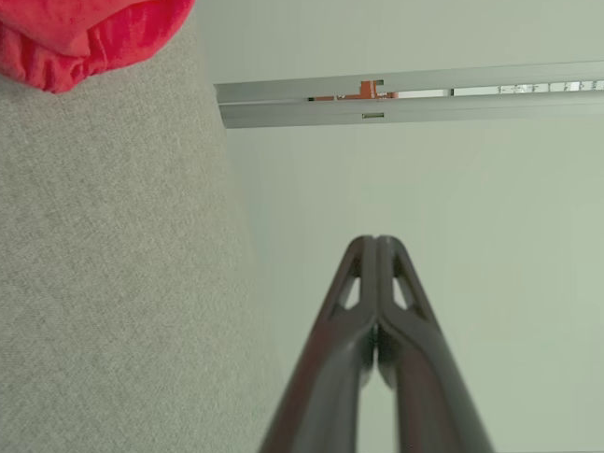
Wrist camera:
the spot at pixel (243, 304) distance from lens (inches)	16
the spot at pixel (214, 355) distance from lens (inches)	14
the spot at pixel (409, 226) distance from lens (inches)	32
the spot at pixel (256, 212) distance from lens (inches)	33
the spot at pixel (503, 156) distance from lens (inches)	28
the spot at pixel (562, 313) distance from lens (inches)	34
